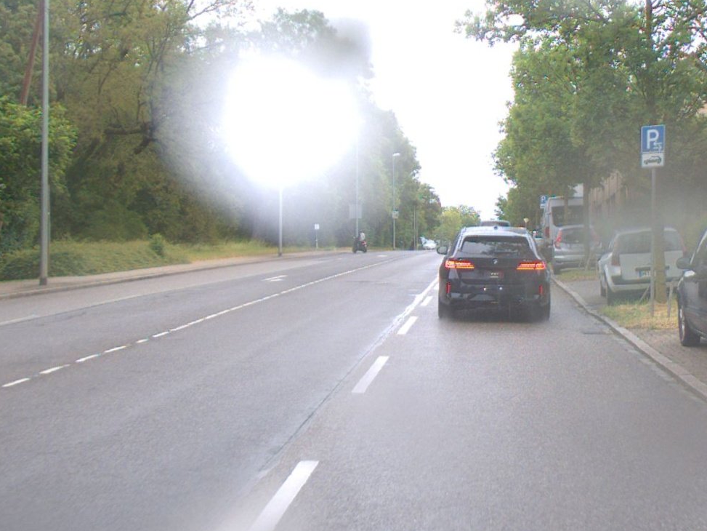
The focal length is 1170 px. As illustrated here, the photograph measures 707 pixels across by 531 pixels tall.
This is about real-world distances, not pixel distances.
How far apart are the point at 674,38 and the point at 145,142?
52.5 metres

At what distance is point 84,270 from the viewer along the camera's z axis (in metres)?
39.0

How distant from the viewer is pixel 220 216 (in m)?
66.0

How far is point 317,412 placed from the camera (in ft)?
32.0

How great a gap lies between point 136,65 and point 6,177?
102 feet

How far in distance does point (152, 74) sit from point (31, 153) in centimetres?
3044

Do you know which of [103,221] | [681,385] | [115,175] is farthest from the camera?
[115,175]

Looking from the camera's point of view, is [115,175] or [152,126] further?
[115,175]

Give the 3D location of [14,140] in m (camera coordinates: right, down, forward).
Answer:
(-9.16, -3.28, 33.28)

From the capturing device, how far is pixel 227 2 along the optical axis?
211ft

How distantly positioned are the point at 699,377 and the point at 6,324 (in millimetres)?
12128

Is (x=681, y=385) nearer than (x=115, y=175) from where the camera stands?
Yes

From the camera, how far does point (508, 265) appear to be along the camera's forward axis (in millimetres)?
18546

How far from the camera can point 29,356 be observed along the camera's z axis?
14612 mm

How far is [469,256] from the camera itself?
61.1ft

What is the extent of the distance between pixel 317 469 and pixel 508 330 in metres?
11.3

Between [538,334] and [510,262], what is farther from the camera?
[510,262]

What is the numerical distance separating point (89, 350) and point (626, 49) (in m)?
9.78

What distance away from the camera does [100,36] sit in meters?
61.1

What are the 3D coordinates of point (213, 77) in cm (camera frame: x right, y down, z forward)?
(-736, -947, 6306)

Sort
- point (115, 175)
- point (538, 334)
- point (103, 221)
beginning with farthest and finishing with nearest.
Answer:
point (115, 175)
point (103, 221)
point (538, 334)

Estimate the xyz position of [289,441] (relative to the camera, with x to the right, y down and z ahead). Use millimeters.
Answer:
(-438, 1173, 8386)

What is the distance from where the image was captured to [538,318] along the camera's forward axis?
1858 cm
